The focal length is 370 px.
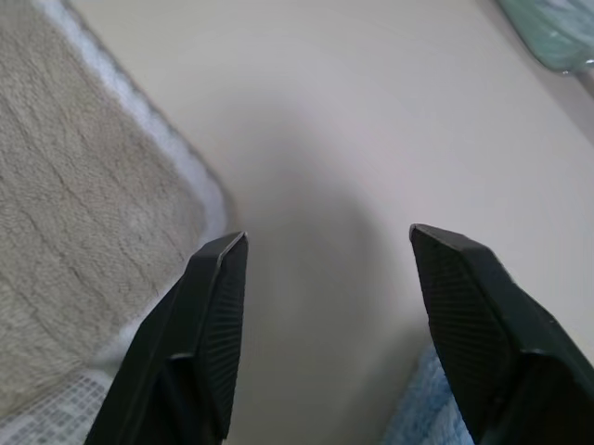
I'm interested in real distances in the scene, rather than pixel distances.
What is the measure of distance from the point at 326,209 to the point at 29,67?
0.115m

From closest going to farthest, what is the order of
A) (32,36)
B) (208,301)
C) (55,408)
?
(208,301) → (55,408) → (32,36)

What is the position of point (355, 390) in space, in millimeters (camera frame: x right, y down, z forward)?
(21, 55, 119)

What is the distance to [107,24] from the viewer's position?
143mm

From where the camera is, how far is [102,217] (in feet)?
0.374

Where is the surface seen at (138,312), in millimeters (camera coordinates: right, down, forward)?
(-45, 27, 108)

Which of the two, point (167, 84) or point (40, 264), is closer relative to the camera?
point (40, 264)

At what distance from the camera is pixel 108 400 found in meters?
0.057

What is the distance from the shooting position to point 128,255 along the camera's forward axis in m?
0.112

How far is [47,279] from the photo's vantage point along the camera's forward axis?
102mm

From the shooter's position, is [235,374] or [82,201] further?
[82,201]

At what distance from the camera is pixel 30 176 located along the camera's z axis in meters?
0.110

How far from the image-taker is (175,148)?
0.439 feet

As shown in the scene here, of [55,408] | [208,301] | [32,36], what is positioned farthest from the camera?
[32,36]

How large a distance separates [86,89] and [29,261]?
64mm

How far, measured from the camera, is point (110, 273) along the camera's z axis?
0.357 feet

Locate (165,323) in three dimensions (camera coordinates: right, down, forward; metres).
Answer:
(-0.022, 0.017, 0.063)

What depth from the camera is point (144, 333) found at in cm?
6.2

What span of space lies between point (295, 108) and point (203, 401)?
0.127 m

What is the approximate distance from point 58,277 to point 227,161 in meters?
0.068

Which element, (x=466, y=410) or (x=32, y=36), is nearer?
(x=466, y=410)

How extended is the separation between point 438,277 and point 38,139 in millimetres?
124

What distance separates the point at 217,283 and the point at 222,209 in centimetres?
6.4
